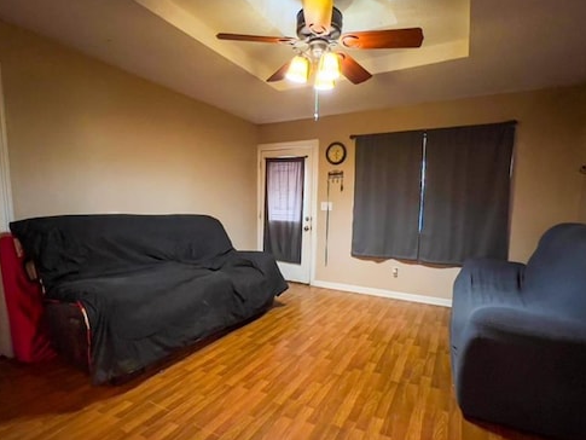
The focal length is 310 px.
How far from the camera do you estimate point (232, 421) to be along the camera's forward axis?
1.52m

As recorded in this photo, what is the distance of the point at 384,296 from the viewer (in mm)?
3733

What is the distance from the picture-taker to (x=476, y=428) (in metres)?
1.47

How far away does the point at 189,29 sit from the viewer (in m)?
2.25

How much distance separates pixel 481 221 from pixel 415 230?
67 centimetres

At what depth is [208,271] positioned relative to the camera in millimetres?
2720

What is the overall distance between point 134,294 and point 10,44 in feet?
6.21

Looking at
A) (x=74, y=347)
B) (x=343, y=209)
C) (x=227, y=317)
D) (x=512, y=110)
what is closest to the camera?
(x=74, y=347)

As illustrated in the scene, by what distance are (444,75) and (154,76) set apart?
2.63 meters

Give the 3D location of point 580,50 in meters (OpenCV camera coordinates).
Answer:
(2.10, -1.23, 2.29)

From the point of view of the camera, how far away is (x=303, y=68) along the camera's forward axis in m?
2.21

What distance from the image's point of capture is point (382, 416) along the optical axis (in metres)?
1.57

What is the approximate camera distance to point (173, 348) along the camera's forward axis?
6.74 ft

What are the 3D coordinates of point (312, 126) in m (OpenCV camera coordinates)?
(0.26, -1.22, 4.20)

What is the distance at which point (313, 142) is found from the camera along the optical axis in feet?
13.7

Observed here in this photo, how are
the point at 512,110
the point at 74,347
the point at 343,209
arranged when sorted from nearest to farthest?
the point at 74,347, the point at 512,110, the point at 343,209

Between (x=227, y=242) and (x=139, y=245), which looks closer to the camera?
(x=139, y=245)

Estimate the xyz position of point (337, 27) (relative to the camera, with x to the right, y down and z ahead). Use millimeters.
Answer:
(284, -1195, 2024)

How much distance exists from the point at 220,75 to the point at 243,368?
2.49 metres

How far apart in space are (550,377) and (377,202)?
260cm

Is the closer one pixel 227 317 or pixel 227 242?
pixel 227 317

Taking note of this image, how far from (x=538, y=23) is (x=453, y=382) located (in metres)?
2.31

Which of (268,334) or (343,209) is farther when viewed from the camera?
(343,209)
